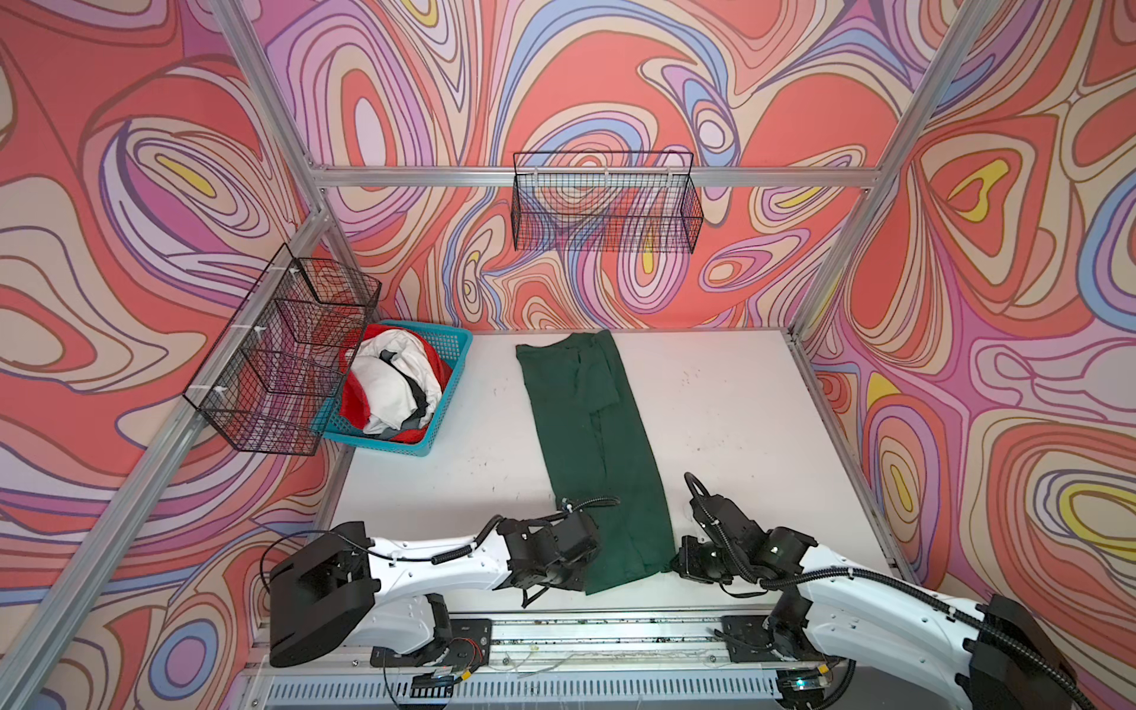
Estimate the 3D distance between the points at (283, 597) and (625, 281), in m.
0.98
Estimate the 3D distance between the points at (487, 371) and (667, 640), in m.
0.74
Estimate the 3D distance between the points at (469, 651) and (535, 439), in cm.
43.5
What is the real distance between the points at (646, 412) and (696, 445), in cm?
14.2
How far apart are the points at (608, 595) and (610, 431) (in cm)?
35.3
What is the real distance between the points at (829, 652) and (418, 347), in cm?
94.0
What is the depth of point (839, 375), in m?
1.10
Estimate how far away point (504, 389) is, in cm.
111.8
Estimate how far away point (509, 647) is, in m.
0.75
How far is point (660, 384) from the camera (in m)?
1.13
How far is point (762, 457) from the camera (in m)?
1.00
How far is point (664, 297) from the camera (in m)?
1.21
